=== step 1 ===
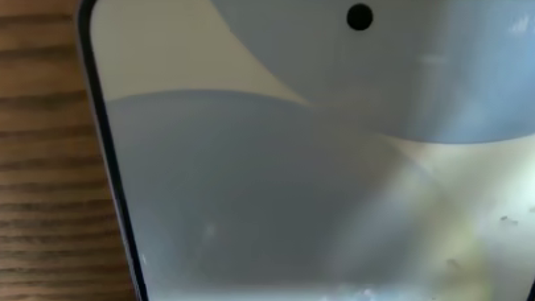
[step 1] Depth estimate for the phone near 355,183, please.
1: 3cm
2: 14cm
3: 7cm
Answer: 3
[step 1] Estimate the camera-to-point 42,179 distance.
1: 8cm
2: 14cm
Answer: 1
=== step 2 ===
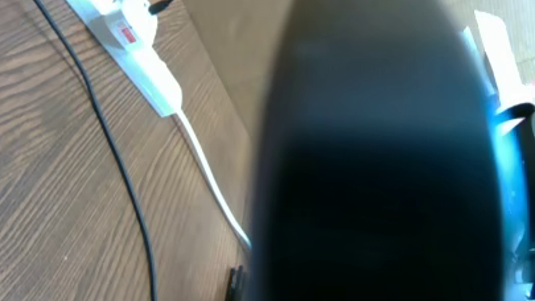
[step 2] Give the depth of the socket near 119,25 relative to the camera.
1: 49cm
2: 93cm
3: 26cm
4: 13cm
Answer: 1
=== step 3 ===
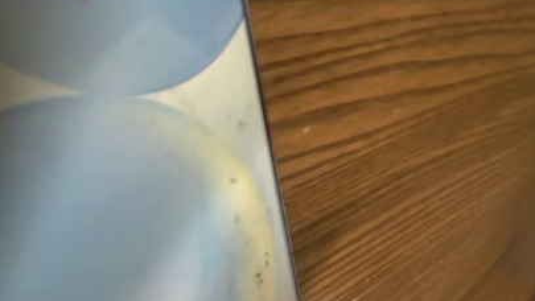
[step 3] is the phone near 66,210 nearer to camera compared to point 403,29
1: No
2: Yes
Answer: 2
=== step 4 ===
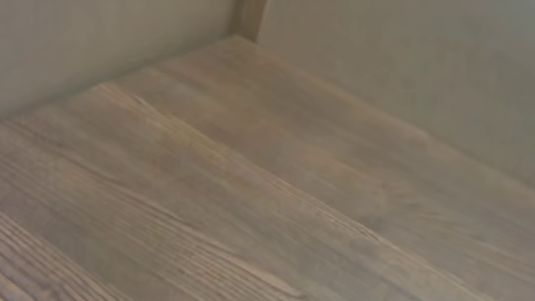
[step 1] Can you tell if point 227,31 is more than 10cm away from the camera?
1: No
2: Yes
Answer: 1
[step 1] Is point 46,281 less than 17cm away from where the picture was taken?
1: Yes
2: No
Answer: 1
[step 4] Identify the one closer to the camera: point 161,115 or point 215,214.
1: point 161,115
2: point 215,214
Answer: 2
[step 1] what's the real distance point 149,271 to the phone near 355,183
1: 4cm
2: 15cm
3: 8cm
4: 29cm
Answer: 1
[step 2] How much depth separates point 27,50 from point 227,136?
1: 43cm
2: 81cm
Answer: 1
